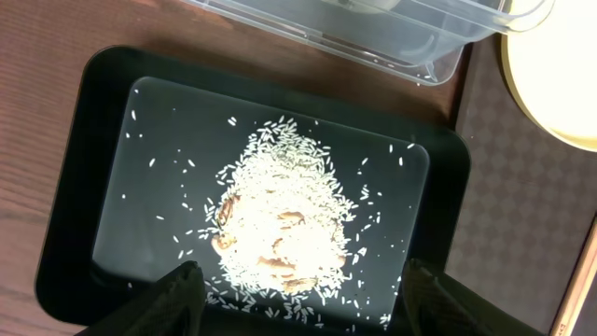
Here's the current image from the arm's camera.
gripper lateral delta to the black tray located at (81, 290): 6 inches to the left
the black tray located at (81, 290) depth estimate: 9 inches
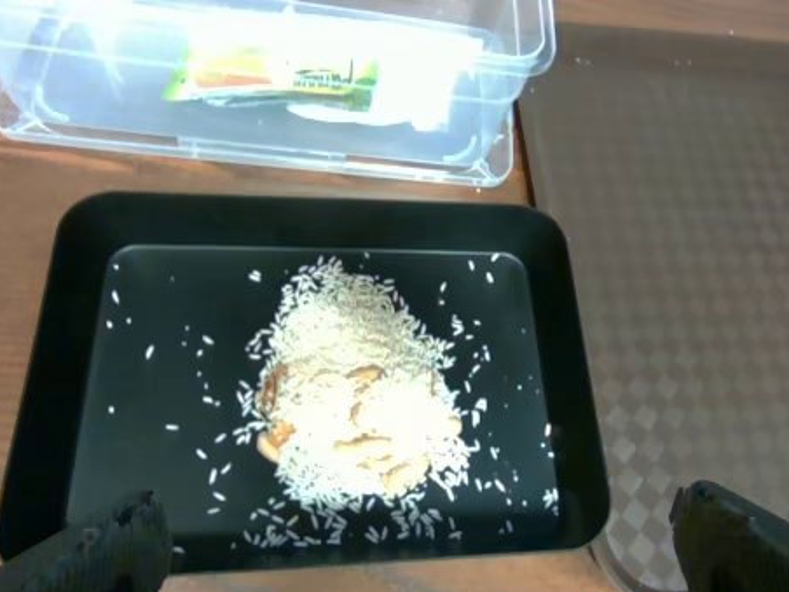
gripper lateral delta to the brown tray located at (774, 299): 9 inches to the right
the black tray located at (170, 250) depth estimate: 13 inches
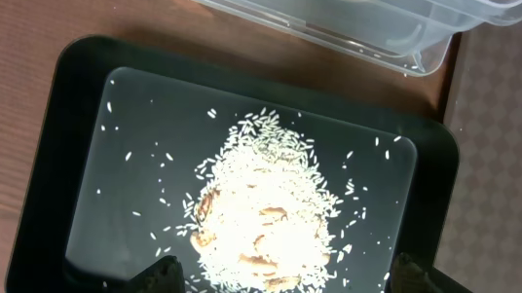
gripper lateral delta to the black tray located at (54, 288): 7 inches to the left
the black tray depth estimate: 9 inches
